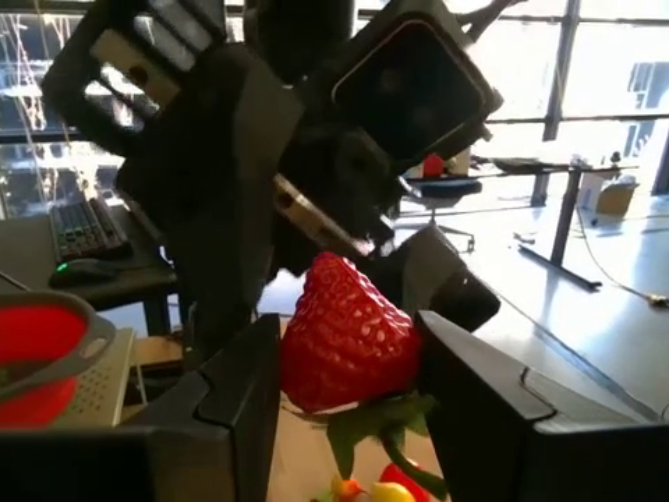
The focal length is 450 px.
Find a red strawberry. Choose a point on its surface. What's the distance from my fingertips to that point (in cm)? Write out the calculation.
Where the fingertips would meet: at (353, 328), depth ~ 10.9 cm
Red strawberry: at (351, 342), depth ~ 8.8 cm
Ahead = object depth - fingertip depth = 8.8 - 10.9 = -2.1 cm
Right of the fingertips ~ -0.2 cm
Down from the fingertips ~ -0.1 cm
Distance = sqrt(ahead**2 + right**2 + down**2) = sqrt((-2.1)**2 + (-0.2)**2 + (-0.1)**2) = 2.1 cm
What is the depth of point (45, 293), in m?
0.496
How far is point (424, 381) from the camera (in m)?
0.094
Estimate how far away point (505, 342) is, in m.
2.317
